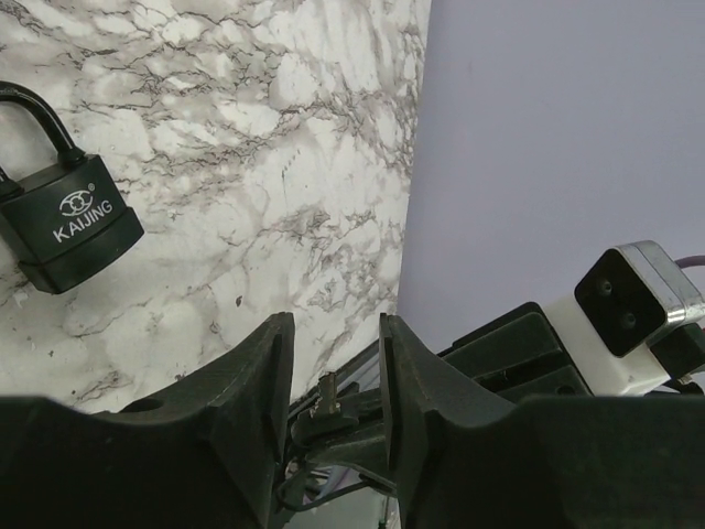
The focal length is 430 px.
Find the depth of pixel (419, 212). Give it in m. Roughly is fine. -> Estimated at 0.78 m.
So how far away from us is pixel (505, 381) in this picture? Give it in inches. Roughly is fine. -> Somewhere near 8 in.
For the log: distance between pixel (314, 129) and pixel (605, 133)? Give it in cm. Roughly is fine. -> About 48 cm.
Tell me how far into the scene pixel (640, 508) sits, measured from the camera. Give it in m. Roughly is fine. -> 0.03 m, roughly.
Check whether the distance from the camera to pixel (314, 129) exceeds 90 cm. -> no
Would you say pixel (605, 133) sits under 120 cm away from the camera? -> yes
